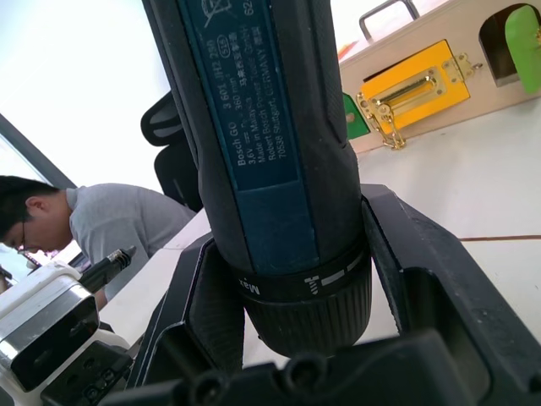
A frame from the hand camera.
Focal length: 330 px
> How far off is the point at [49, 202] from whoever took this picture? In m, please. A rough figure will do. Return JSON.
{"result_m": 0.97}
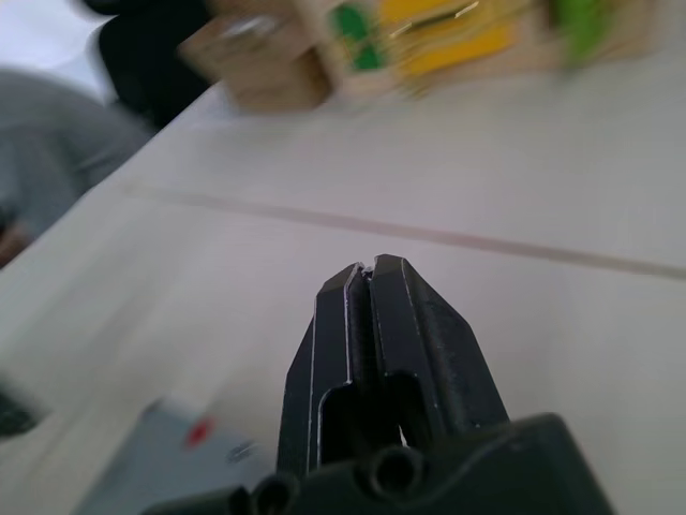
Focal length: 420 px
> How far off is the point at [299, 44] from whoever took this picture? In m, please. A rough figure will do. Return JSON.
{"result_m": 0.47}
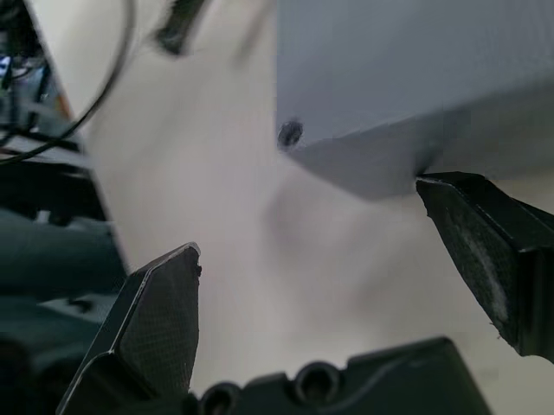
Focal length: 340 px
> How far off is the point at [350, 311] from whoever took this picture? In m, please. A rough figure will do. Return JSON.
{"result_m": 0.11}
